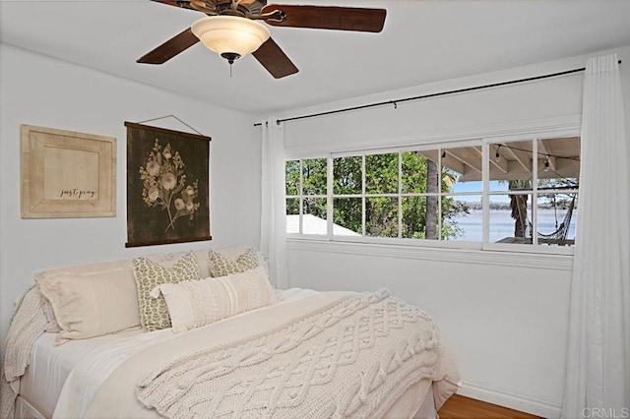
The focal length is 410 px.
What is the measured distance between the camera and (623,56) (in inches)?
104

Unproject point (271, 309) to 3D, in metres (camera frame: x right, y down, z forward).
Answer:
(-0.29, 0.65, 2.69)

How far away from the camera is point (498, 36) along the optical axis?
2.45 metres

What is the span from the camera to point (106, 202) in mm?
3014

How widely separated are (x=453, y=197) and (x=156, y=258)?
2378 mm

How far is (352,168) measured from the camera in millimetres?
3959

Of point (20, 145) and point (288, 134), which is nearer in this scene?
point (20, 145)

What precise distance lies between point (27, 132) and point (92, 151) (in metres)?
0.41

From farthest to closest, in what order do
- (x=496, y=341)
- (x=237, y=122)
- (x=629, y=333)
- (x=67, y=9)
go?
1. (x=237, y=122)
2. (x=496, y=341)
3. (x=629, y=333)
4. (x=67, y=9)

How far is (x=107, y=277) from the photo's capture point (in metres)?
2.49

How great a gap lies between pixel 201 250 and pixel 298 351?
189 centimetres

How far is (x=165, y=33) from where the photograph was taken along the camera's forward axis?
2381 mm

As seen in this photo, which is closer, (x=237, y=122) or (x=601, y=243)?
(x=601, y=243)

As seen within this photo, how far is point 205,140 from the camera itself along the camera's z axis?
3.81 meters

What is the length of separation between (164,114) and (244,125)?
38.3 inches

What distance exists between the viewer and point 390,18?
86.0 inches

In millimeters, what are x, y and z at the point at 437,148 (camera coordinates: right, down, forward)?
(1029, -516, 3461)

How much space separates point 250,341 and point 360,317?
690 mm

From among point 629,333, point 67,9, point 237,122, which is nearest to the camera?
point 67,9

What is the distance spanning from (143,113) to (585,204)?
3.28m

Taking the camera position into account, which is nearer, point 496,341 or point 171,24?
point 171,24

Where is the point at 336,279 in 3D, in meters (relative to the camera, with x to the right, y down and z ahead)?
(0.20, 0.67, 3.92)

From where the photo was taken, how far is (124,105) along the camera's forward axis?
124 inches
